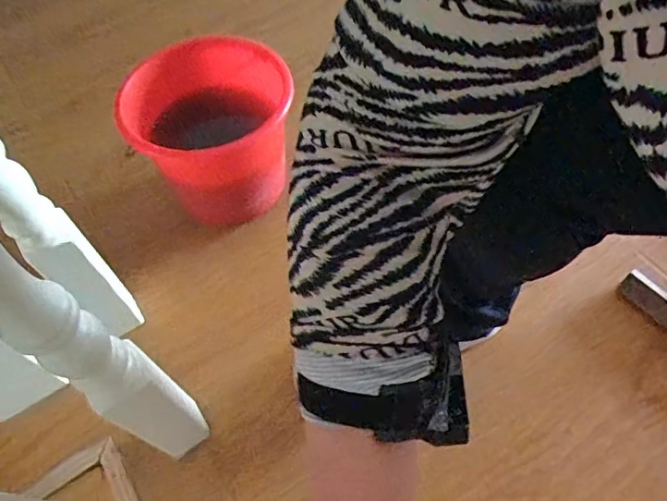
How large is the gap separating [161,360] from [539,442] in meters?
0.46

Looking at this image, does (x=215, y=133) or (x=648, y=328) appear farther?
(x=215, y=133)

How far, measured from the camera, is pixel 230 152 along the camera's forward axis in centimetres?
61.8

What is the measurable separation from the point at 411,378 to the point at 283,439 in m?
0.35

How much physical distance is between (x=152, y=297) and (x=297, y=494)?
1.061ft

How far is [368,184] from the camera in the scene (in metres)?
0.27

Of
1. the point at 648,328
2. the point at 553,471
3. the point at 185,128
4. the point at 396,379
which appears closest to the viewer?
the point at 396,379

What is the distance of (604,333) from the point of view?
26.37 inches

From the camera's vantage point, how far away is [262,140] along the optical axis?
24.86 inches

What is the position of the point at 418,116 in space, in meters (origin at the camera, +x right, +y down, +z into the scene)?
(0.038, -0.060, 0.239)

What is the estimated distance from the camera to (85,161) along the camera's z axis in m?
0.85

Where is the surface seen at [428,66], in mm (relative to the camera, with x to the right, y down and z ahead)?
(39, -76, 219)

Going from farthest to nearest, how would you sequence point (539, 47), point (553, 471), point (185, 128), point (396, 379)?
point (185, 128) → point (553, 471) → point (396, 379) → point (539, 47)

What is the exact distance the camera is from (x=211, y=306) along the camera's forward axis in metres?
0.71

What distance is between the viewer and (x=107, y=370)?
39.8 cm

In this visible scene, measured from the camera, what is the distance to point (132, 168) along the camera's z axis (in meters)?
0.86

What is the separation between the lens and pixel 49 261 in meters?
0.53

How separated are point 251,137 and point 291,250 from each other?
0.34m

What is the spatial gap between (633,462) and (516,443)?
124mm

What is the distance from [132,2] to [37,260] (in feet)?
2.32

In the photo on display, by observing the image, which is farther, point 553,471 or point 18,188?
point 553,471

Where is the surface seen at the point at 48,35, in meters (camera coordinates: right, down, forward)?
(-0.566, -0.427, 1.056)

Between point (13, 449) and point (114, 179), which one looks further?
point (114, 179)
